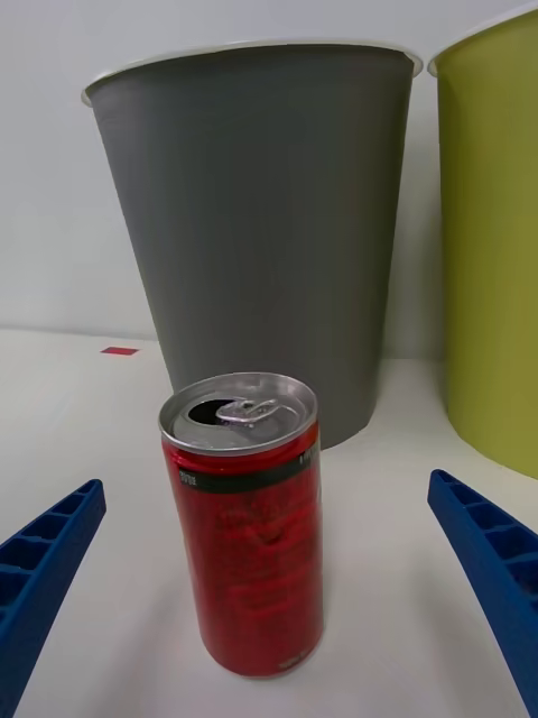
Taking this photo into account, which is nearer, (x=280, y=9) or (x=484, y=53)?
(x=484, y=53)

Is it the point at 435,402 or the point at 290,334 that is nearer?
the point at 290,334

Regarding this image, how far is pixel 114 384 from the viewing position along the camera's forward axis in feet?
1.421

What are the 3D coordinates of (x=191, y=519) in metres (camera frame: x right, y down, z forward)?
(-0.024, 0.051, 0.139)

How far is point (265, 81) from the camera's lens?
0.191 m

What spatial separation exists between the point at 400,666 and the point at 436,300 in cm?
31.5

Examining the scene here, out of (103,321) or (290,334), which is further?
(103,321)

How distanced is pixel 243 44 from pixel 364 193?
9.2 centimetres

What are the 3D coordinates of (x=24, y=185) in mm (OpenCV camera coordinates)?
(-298, -214, 534)

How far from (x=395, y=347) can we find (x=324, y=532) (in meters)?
0.251

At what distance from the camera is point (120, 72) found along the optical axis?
20.2cm

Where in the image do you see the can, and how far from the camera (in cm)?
[248, 523], 13.3 cm

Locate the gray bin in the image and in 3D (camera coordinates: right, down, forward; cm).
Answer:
(252, 224), at (-0.8, -6.9, 22.5)

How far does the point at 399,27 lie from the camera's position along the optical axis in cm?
32.6

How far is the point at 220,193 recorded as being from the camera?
218 mm

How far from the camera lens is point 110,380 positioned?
1.444 ft

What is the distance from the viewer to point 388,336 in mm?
436

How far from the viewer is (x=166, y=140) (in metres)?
0.211

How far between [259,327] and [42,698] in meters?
0.189
